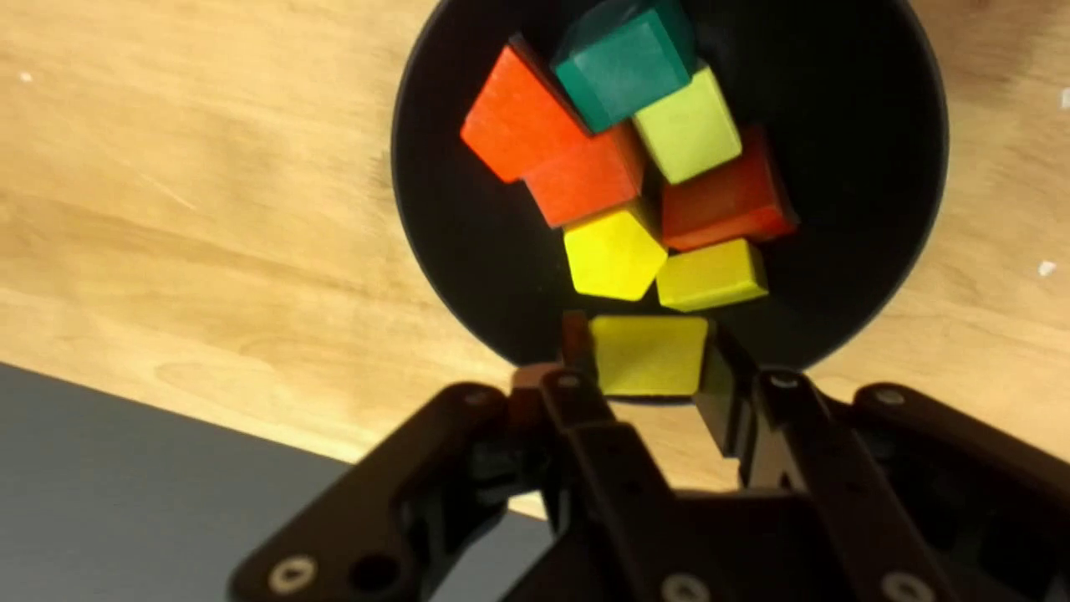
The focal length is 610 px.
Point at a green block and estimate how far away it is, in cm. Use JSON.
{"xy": [627, 71], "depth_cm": 19.3}
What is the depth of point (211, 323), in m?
0.362
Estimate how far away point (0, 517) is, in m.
0.387
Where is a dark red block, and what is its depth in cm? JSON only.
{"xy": [727, 196], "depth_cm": 21.8}
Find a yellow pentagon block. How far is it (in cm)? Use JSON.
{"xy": [614, 255], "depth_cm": 23.4}
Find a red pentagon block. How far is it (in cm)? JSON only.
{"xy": [522, 121], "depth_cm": 20.5}
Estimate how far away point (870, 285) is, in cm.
20.4
